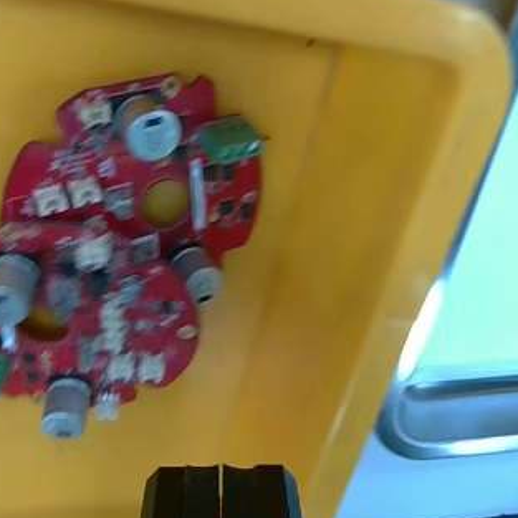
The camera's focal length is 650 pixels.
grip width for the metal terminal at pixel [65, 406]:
1.5cm
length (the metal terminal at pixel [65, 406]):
2.2cm
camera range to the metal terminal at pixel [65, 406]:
22.9cm
